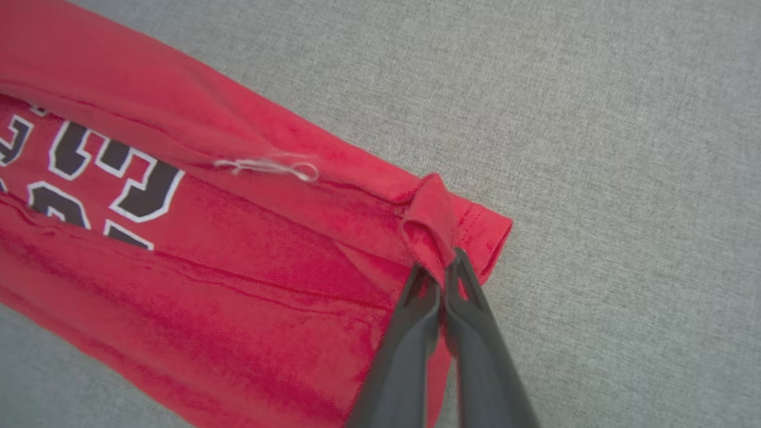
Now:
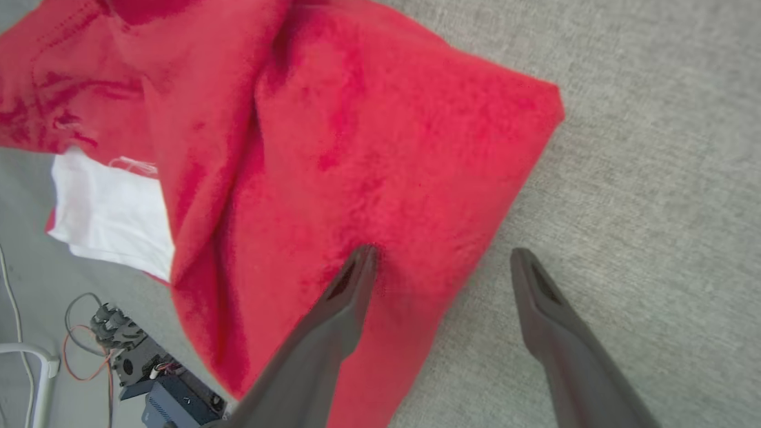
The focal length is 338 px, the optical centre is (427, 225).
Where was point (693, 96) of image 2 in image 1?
[370, 119]
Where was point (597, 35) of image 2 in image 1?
[316, 88]
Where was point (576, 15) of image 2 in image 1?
[304, 77]
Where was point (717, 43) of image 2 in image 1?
[382, 91]
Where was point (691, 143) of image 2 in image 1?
[371, 146]
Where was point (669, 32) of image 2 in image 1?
[356, 86]
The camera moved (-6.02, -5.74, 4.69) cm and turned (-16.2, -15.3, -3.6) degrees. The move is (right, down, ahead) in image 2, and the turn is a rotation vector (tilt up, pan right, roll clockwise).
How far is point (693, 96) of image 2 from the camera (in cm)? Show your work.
In image 1: (370, 119)
Lens distortion: too large to triangulate
Depth ≈ 9.7 cm
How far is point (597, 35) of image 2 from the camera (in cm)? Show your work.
In image 1: (316, 88)
Lens distortion: small
Without the rotation = (316, 88) rotated by (16.2, 15.3, 3.6) degrees = (413, -35)
Parallax in x = 413 - 597 = -184 px
Pixels from centre = 413 - 427 = -14 px
Depth = (focal length · move right - pixels from centre · move ahead) / parallax = (338 · (-6.02) - (-14) · 4.69) / (-184) = (-2034.76 - (-65.66)) / (-184) = -1969.1 / (-184) = 10.7 cm
